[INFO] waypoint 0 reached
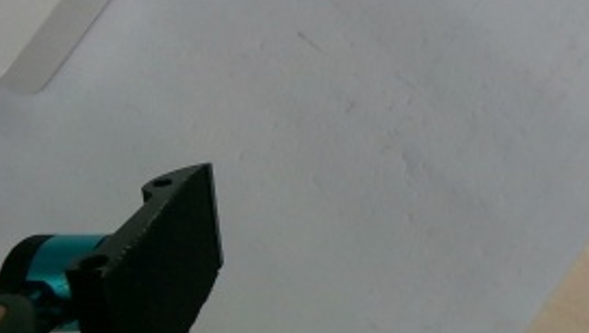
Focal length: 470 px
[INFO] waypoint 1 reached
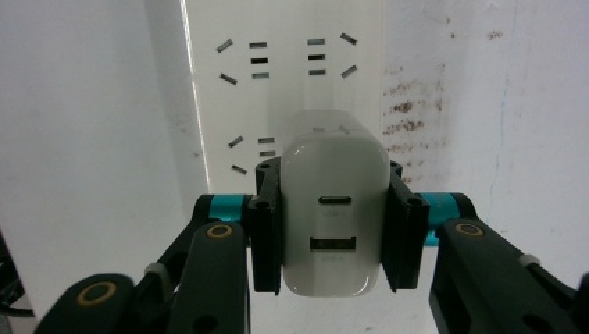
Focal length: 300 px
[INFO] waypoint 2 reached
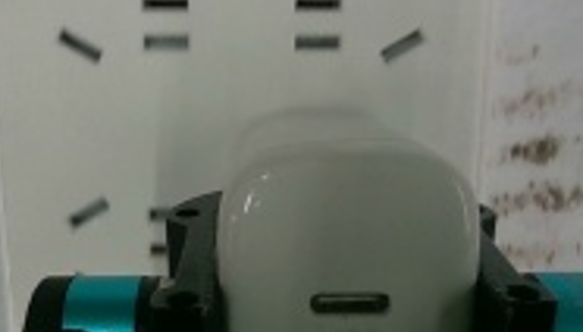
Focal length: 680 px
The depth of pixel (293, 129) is 4.4 inches.
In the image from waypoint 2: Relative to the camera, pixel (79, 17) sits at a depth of 4.4 inches.
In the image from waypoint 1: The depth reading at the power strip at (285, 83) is 5.3 inches.
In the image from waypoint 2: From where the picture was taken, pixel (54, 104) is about 4.5 inches away.
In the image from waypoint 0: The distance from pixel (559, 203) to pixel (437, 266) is 2.9 inches.
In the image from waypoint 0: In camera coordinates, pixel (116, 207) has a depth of 9.9 inches.
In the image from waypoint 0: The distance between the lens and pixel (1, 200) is 10.1 inches.
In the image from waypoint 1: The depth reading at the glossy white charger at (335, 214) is 3.4 inches.
